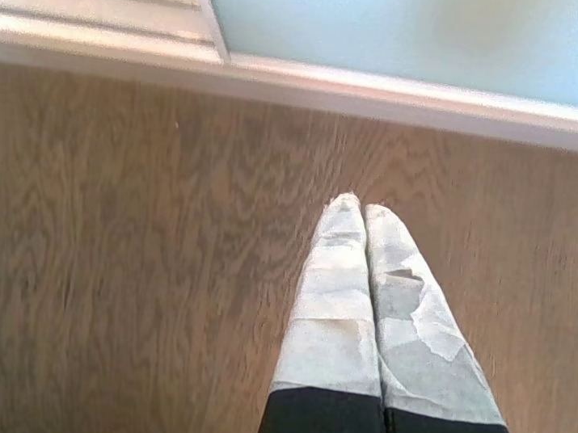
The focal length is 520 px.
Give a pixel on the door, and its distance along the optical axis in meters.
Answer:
(518, 25), 0.454 meters

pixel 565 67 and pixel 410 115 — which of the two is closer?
pixel 565 67

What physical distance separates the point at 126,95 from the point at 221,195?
0.601 feet

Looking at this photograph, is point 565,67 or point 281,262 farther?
point 281,262

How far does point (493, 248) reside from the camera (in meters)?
0.65

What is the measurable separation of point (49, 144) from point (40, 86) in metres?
0.08

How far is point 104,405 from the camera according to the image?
62.5cm

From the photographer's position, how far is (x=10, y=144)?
688 mm

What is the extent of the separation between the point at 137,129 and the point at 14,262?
0.741 feet

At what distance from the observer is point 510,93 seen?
1.888ft

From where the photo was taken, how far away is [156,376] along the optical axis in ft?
2.06

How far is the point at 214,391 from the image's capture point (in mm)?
624

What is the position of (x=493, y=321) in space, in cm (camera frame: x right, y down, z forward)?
(25.7, 13.2, 63.2)

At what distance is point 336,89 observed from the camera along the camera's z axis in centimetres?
61.9

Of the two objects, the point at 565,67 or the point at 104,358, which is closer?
the point at 565,67

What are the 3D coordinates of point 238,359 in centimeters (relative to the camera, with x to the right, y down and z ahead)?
(-6.0, 17.4, 63.0)

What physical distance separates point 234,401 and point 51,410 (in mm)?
220

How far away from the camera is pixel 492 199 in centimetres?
65.7
